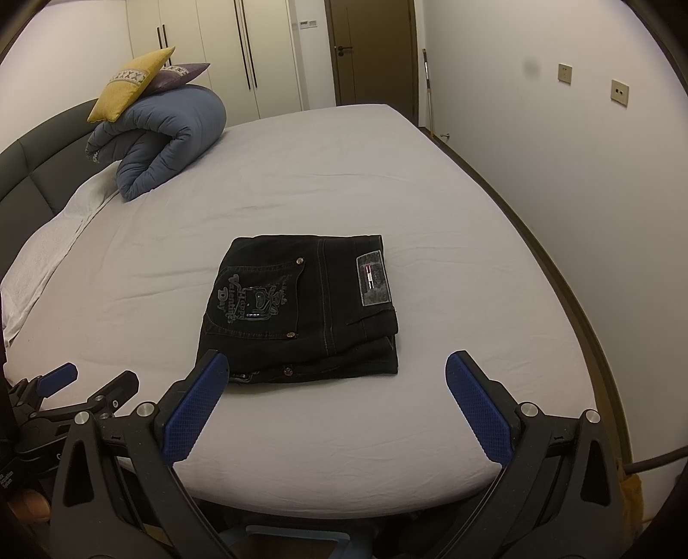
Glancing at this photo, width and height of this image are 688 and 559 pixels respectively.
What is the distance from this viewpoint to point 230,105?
2.220m

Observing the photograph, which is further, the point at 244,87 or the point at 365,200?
the point at 244,87

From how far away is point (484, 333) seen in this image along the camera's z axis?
9.79 inches

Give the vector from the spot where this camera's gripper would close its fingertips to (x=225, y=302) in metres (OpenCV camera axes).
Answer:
(-0.113, -0.014, 0.124)

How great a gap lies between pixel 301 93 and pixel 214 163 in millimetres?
2182

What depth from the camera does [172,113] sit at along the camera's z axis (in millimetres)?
691

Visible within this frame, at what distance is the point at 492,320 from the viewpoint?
0.258 metres

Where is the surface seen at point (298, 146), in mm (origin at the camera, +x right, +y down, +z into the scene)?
(-126, -464, 817)

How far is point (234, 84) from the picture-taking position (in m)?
2.060

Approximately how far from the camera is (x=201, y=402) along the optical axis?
0.252 feet

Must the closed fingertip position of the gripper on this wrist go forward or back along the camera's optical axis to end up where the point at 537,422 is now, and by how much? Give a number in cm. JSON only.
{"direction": "back", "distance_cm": 7.9}

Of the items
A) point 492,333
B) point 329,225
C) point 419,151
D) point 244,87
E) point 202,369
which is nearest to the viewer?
point 202,369

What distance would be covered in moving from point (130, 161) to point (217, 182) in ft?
1.817

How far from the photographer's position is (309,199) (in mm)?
518

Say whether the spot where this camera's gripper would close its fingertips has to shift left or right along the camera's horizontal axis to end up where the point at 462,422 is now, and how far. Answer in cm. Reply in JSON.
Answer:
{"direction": "right", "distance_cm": 11.1}

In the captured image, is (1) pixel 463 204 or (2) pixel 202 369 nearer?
(2) pixel 202 369

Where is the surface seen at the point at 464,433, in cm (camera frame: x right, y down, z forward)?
(11.2, 13.2, 18.0)

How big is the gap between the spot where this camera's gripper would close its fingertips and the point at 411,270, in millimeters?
235

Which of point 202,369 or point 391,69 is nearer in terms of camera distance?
point 202,369

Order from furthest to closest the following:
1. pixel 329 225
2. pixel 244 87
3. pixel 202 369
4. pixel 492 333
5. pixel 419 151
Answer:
pixel 244 87 > pixel 419 151 > pixel 329 225 > pixel 492 333 > pixel 202 369

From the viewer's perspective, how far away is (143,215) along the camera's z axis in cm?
63.4

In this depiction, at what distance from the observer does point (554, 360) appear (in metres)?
0.204

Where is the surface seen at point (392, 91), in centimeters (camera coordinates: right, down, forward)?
(68.1, -225.2, 248.0)

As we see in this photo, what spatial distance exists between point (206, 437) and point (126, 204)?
1.059m

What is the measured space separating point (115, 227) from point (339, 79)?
278.2 centimetres

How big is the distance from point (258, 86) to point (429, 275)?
2916 millimetres

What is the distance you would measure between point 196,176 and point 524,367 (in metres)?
1.007
